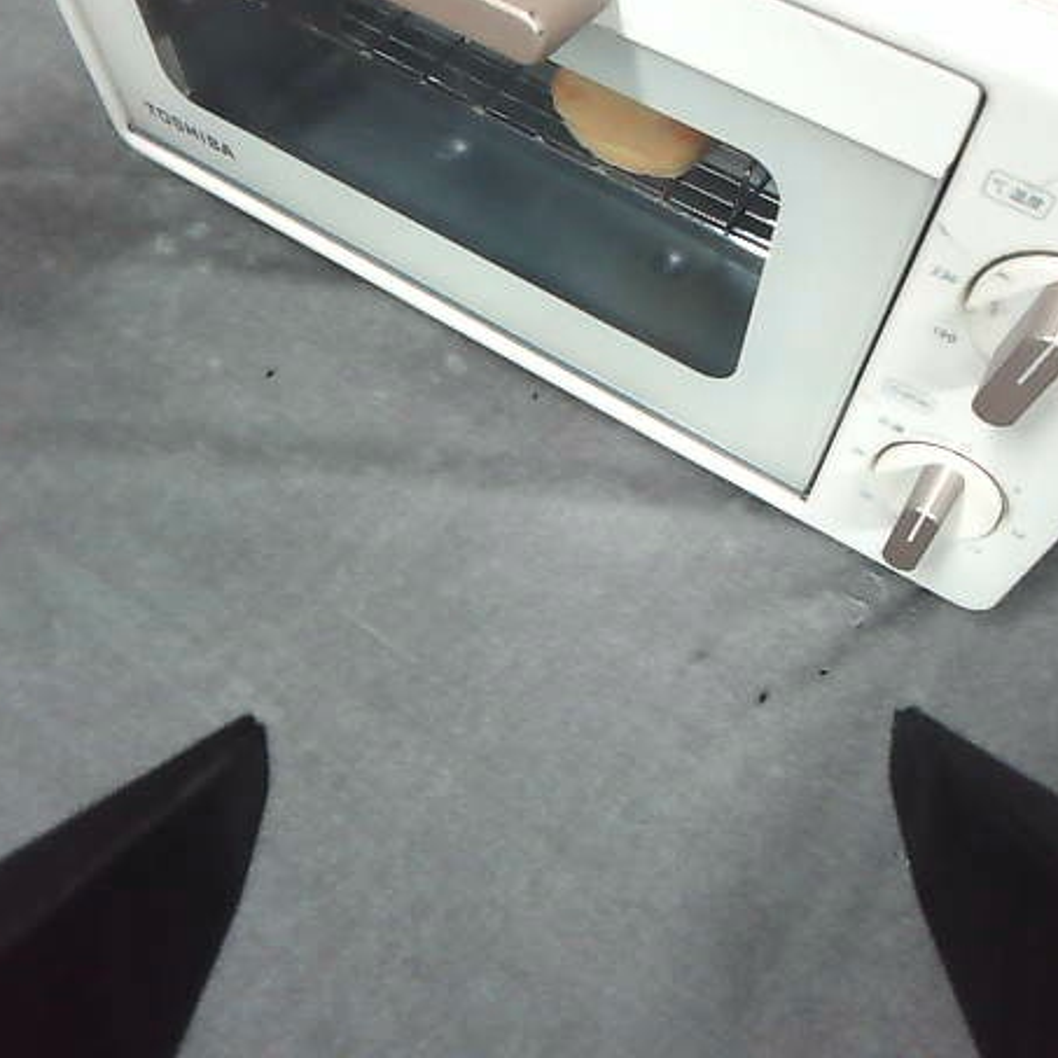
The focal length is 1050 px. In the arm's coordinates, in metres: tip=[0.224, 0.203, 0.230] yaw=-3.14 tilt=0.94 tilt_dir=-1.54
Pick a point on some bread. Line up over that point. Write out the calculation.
Bread: pixel (620, 129)
Spot straight below the gripper: (601, 1000)
Gap right in the image ≈ 0.007 m
Gap up in the image ≈ 0.199 m
Image right, in the arm's axes = (cos(yaw), sin(yaw)) = (cos(-3.14), sin(-3.14)) = (-1.000, -0.002)
Image up, in the arm's axes = (-sin(yaw), cos(yaw)) = (0.002, -1.000)
Move = gap right × image right + gap up × image up = 0.007 × (-1.000, -0.002) + 0.199 × (0.002, -1.000) = (-0.007, -0.199) m
Target = tip + move = (0.224, 0.203) + (-0.007, -0.199) = (0.217, 0.004) m
Distance to move = √((-0.007)² + (-0.199)²) = 0.199 m
Lined up before the move (within 0.02 m)? 0.199 ≥ 0.02, so no
